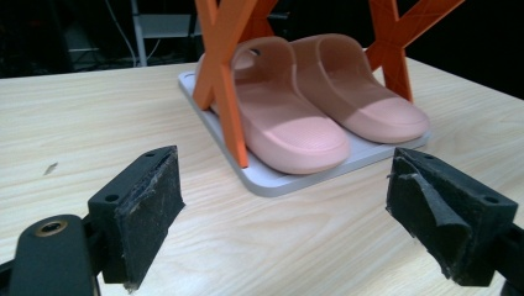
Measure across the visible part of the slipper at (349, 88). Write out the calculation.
Real size ≈ 16.6 cm
Endpoints: (303, 39), (400, 142)
Size in the image = √((400 - 303)² + (142 - 39)²) = 141 px
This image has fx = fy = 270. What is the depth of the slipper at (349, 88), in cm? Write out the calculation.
Depth = focal length · real size / size in the image = 270 · 16.6 / 141 = 31.8 cm
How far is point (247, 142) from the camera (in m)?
0.246
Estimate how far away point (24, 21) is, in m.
1.349
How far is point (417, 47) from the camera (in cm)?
105.4
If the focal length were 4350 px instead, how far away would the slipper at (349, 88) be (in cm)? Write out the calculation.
Depth = focal length · real size / size in the image = 4350 · 16.6 / 141 = 512.1 cm
